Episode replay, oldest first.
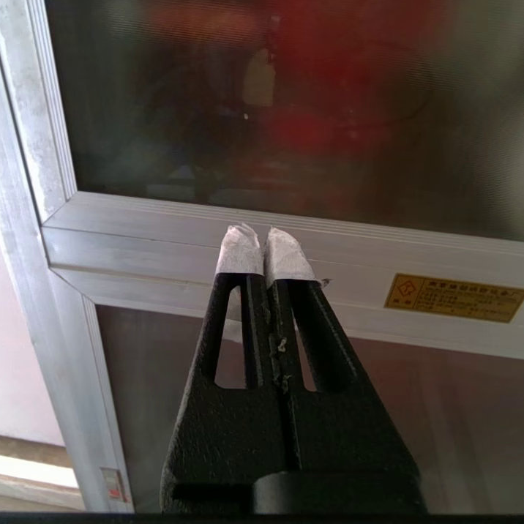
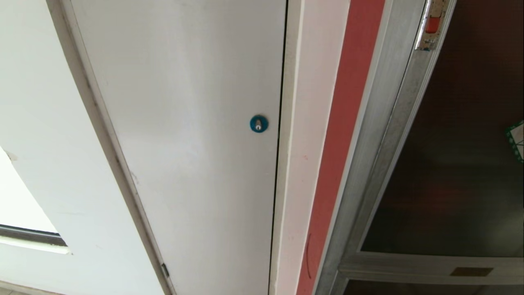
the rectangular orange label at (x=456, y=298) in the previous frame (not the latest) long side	9 cm
